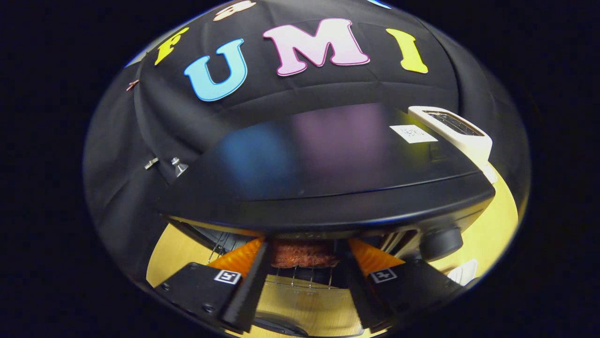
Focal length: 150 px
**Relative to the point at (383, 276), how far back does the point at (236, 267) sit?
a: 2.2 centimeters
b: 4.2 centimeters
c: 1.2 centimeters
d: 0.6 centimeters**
a: 2.2 centimeters

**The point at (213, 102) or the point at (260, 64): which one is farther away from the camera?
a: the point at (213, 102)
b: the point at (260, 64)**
a: the point at (213, 102)

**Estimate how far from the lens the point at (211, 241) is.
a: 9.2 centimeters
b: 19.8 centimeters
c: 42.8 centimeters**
b: 19.8 centimeters

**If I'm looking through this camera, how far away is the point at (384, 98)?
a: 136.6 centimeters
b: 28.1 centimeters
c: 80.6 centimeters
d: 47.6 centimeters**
d: 47.6 centimeters

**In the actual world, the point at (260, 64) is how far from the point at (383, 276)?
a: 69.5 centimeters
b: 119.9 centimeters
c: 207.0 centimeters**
a: 69.5 centimeters

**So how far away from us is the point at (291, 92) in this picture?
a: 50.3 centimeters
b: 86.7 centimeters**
a: 50.3 centimeters

